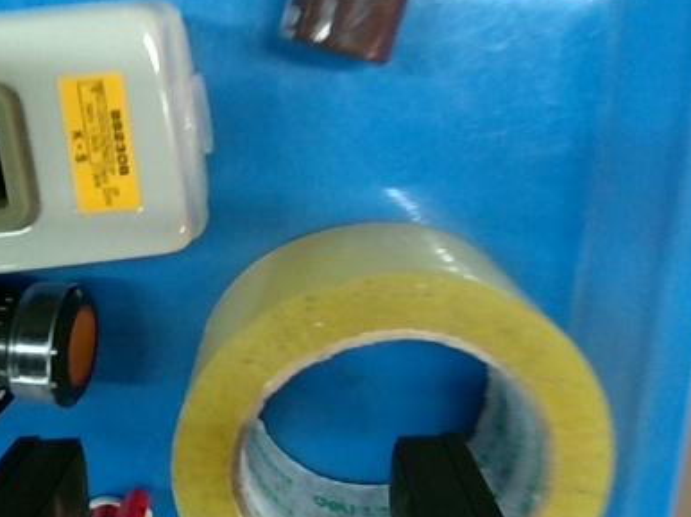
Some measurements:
For the black push-button located at (x=0, y=342) to switch to the other side of the gripper, must it move left or right in the camera's view?
Answer:
Right
Which direction, right or left from the camera's perspective, does the tape located at (x=394, y=290) travel if someone pushes it directly away from the black push-button located at (x=0, y=342)?
Answer:
Right
